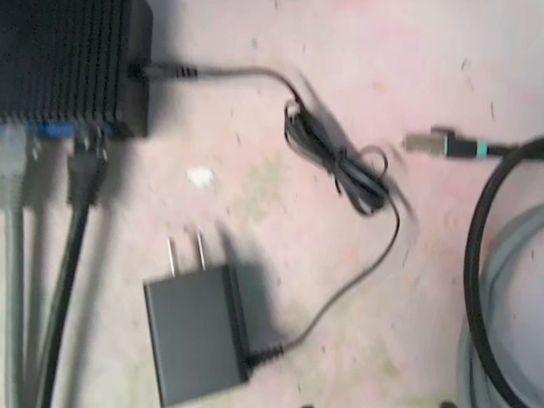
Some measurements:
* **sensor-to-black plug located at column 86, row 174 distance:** 210 mm
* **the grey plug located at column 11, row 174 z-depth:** 212 mm
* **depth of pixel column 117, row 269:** 220 mm
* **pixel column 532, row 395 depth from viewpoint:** 197 mm
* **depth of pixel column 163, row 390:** 185 mm
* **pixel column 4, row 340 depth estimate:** 218 mm
